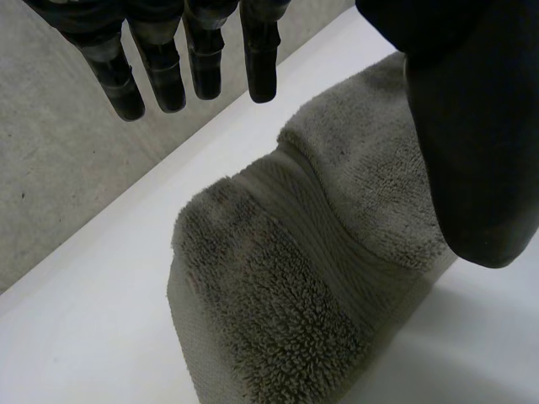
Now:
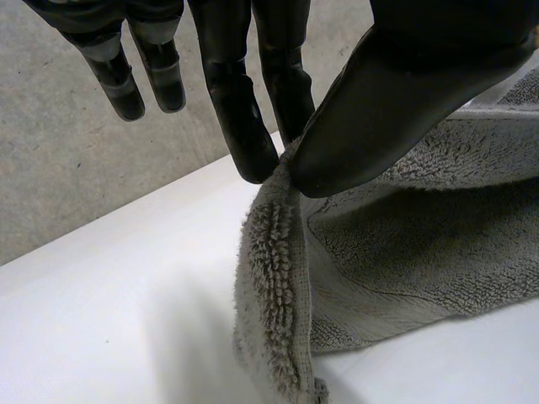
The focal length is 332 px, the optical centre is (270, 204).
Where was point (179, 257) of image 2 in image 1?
[130, 255]
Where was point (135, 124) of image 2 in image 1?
[71, 138]
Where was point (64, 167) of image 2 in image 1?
[7, 201]
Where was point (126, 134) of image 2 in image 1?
[64, 151]
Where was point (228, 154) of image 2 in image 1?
[181, 143]
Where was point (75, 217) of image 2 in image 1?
[36, 249]
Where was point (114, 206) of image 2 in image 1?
[75, 228]
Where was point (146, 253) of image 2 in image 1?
[100, 262]
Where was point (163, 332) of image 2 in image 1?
[111, 333]
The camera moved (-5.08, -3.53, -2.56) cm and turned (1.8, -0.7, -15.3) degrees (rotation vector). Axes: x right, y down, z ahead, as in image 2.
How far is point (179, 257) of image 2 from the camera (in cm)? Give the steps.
Match in image 1: (130, 255)
Lens distortion: small
Corrected for the turn = (130, 255) rotated by (-1.8, 0.7, 15.3) degrees = (124, 227)
Parallax in x = 124 - 179 = -55 px
Pixels from centre = 124 - 270 = -146 px
Depth = (focal length * move right - pixels from centre * move ahead) / parallax = (332 * (-5.08) - (-146) * (-2.56)) / (-55) = (-1686.56 - 373.76) / (-55) = -2060.32 / (-55) = 37.5 cm
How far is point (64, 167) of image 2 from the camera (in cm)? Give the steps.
Match in image 1: (7, 201)
Lens distortion: small
Corrected for the turn = (7, 201) rotated by (-1.8, 0.7, 15.3) degrees = (23, 143)
Parallax in x = 23 - 64 = -41 px
Pixels from centre = 23 - 270 = -247 px
Depth = (focal length * move right - pixels from centre * move ahead) / parallax = (332 * (-5.08) - (-247) * (-2.56)) / (-41) = (-1686.56 - 632.32) / (-41) = -2318.88 / (-41) = 56.6 cm
